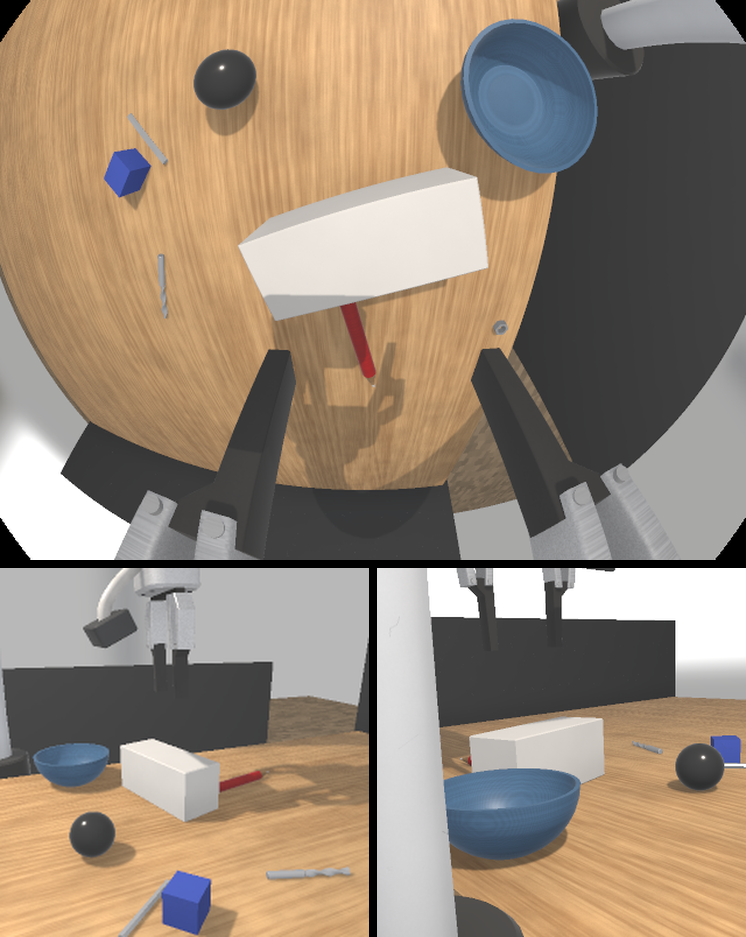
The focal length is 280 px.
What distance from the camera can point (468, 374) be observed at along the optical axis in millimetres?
279

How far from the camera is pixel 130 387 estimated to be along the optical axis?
308 millimetres

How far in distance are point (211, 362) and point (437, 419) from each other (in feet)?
0.94

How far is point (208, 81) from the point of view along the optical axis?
0.11m

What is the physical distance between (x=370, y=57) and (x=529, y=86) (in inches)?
4.58

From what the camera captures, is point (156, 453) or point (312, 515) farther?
point (156, 453)

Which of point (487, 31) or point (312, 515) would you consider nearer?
point (487, 31)

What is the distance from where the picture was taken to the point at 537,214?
7.75 inches

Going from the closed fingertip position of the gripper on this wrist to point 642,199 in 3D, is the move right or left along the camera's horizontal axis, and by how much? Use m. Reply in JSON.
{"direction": "right", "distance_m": 0.497}

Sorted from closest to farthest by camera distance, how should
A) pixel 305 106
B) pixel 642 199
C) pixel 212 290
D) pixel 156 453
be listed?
pixel 305 106
pixel 212 290
pixel 642 199
pixel 156 453

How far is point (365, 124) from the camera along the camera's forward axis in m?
0.17

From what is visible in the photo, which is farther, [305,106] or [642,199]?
[642,199]

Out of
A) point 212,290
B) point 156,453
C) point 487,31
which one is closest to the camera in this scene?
point 487,31

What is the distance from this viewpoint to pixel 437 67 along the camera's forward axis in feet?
0.48

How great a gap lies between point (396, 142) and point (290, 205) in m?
0.09

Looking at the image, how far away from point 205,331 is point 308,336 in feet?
0.38

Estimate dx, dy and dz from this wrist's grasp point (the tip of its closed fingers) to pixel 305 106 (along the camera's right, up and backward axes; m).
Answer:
(-0.052, 0.149, -0.072)

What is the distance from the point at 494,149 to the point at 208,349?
319 mm

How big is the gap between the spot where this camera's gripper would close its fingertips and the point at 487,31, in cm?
18.1

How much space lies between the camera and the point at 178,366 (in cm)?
27.5

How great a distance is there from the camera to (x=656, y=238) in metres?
0.30

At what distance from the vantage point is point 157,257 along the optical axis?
0.657ft

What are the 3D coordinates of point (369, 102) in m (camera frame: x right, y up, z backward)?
(-0.002, 0.119, -0.159)

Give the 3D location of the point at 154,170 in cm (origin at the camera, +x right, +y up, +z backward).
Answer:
(-18.6, 9.3, -16.9)

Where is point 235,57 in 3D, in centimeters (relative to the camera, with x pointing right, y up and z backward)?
(-8.2, 13.2, -11.1)

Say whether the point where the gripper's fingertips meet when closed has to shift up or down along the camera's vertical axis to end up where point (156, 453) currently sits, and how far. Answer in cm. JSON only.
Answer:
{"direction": "down", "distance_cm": 40.3}

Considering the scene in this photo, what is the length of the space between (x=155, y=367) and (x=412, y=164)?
15.55 inches
